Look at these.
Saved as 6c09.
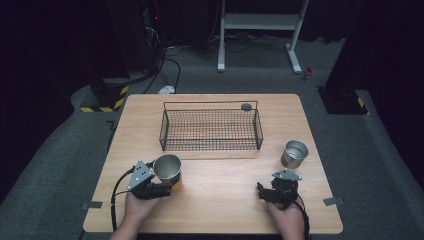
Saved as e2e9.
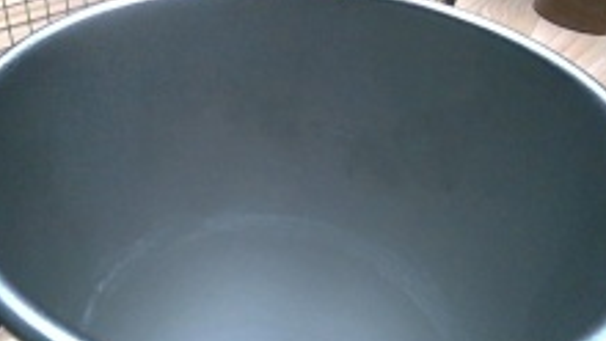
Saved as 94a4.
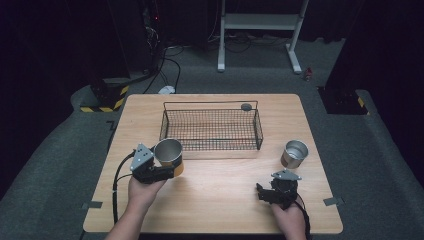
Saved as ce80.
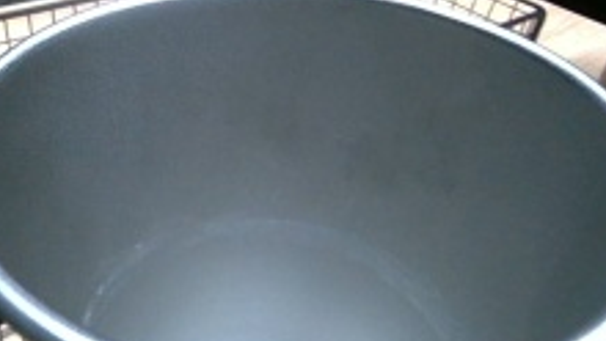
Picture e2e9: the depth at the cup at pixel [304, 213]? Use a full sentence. The z-distance from the camera to the cup at pixel [304, 213] is 13.0 cm.
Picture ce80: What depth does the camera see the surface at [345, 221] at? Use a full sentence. The surface at [345, 221] is at a depth of 13.1 cm.
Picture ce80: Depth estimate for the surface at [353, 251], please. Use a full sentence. The distance from the camera to the surface at [353, 251] is 13.0 cm.
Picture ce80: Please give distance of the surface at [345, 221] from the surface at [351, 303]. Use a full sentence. The direct distance between the surface at [345, 221] and the surface at [351, 303] works out to 1.7 cm.
